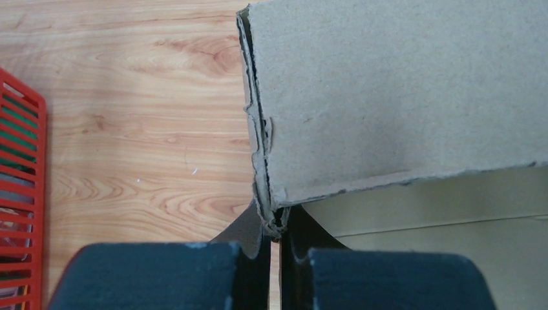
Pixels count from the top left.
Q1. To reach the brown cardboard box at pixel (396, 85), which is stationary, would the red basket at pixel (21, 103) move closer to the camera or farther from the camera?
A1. closer

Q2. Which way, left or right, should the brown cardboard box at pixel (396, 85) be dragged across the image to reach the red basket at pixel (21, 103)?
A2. left

